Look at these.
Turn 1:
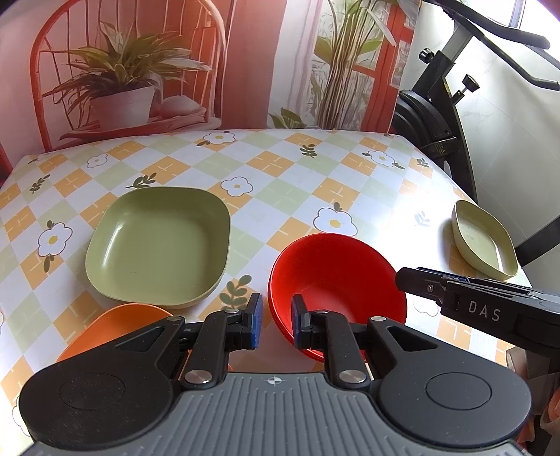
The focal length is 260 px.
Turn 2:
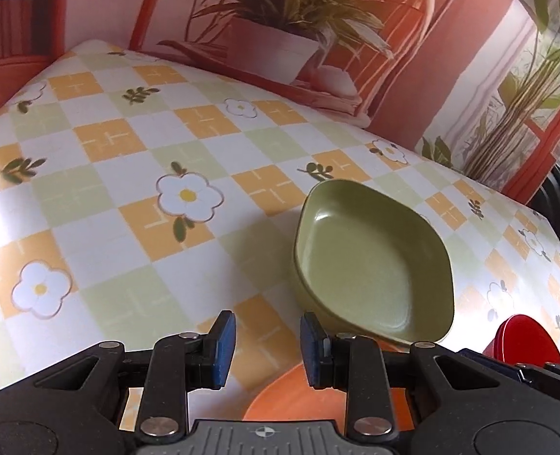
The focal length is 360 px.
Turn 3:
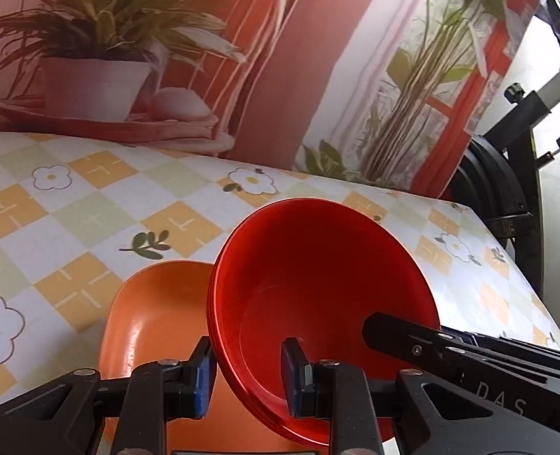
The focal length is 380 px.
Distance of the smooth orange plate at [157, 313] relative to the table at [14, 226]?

14.1 cm

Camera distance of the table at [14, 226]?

24.7 cm

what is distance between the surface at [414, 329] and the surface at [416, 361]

1.4 cm

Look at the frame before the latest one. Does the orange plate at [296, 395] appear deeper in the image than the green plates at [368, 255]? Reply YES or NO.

NO

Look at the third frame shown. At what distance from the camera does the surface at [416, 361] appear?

14.9 cm

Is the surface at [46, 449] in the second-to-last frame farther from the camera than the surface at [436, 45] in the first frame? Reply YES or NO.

NO

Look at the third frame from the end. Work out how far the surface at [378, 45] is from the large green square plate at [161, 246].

63.3 cm

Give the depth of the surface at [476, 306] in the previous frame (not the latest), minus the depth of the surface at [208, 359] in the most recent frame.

21.2 cm

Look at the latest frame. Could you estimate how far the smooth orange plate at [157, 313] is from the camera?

23.0 cm

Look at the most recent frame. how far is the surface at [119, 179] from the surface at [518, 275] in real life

57.6 cm

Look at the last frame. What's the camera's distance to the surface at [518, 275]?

52.2 cm

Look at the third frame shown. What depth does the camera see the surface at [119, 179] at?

33.6 cm

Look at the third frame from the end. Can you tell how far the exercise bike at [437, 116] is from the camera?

58.4 cm

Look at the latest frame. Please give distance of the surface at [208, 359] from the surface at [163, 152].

33.0 cm

